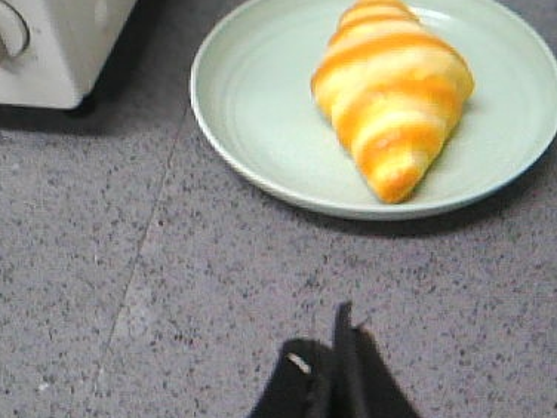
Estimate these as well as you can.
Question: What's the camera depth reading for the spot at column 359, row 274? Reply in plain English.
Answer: Looks like 13.2 inches.

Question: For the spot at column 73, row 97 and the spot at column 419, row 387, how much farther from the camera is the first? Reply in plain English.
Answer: Approximately 2.9 inches.

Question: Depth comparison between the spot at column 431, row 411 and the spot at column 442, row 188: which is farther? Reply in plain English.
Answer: I think the spot at column 442, row 188.

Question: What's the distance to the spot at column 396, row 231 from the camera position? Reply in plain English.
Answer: It's about 13.8 inches away.

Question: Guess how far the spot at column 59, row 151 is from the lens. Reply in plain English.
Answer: It's roughly 15.6 inches from the lens.

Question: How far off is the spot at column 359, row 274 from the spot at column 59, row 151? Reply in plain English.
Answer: Close to 6.9 inches.

